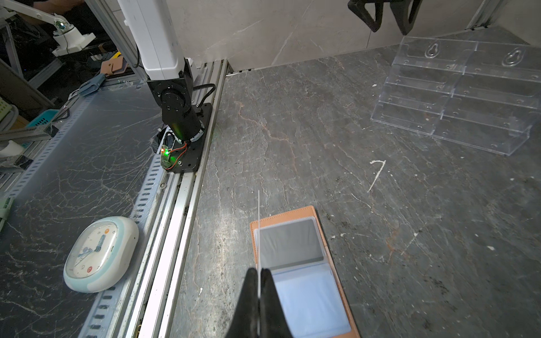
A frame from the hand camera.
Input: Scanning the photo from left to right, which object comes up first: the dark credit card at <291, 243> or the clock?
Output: the clock
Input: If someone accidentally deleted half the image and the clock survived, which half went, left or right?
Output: right
